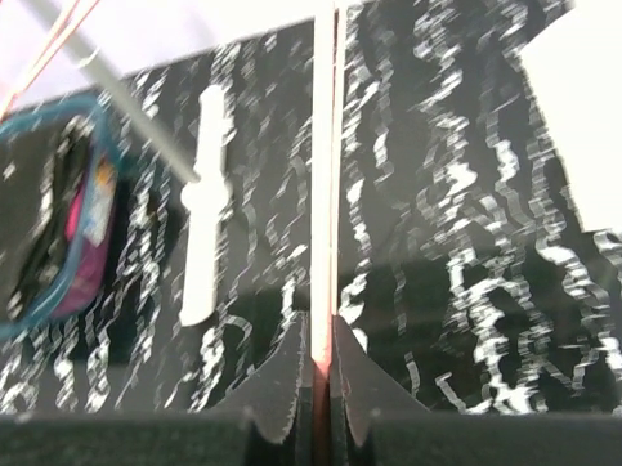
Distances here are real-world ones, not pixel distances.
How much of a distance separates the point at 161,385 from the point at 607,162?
548mm

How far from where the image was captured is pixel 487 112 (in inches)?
23.92

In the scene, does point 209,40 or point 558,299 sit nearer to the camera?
point 558,299

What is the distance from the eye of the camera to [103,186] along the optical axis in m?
0.714

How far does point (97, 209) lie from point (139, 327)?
0.175 m

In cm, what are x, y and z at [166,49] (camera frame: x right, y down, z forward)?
(-24.2, -30.8, 87.1)

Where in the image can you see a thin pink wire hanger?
[326, 202]

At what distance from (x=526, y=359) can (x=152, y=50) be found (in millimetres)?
754

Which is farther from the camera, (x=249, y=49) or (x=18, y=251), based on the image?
(x=249, y=49)

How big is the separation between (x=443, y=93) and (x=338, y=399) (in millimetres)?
621

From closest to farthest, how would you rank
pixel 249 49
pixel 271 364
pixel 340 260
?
pixel 271 364 → pixel 340 260 → pixel 249 49

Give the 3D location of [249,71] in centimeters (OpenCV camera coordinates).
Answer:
(-9.6, -25.1, 80.1)

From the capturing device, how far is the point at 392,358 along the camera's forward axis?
50.5 cm

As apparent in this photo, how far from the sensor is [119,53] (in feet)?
2.875

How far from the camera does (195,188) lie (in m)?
0.658

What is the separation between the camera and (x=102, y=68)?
496mm

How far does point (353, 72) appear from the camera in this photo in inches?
28.34

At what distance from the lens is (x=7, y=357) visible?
69.3cm
